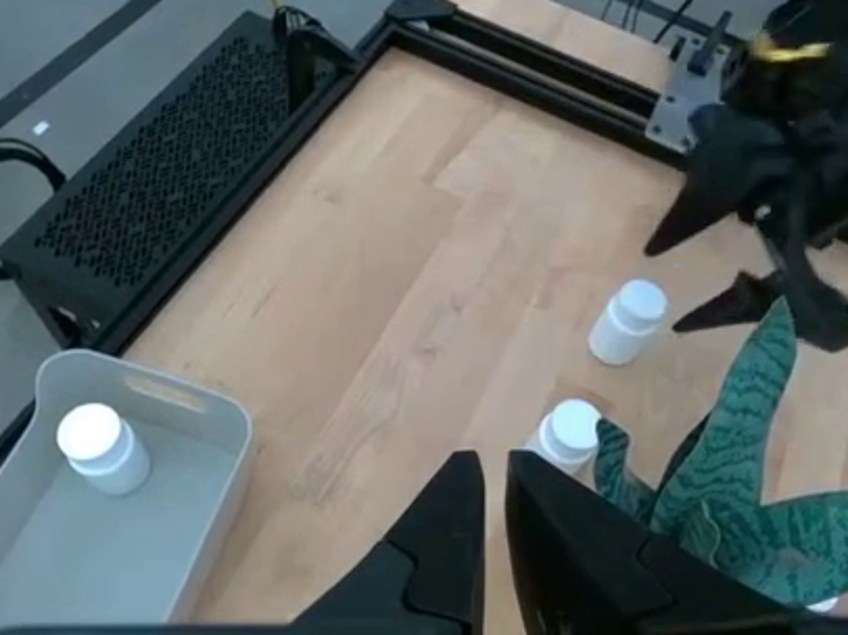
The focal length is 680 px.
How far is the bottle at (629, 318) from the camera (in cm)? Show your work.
Actual span ~ 7.4 cm
Endpoints: (603, 359), (653, 282)
Apparent span = sqrt((653 - 603)**2 + (359 - 282)**2) = 92 px
Distance = focal length * actual span / apparent span = 680 * 7.4 / 92 = 54.7 cm
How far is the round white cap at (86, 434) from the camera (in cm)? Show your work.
Actual span ~ 3.6 cm
Endpoints: (66, 454), (112, 409)
Apparent span = sqrt((112 - 66)**2 + (454 - 409)**2) = 64 px
Distance = focal length * actual span / apparent span = 680 * 3.6 / 64 = 38.2 cm
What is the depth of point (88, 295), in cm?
83.5
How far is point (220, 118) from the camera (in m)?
1.007
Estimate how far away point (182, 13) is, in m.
1.963
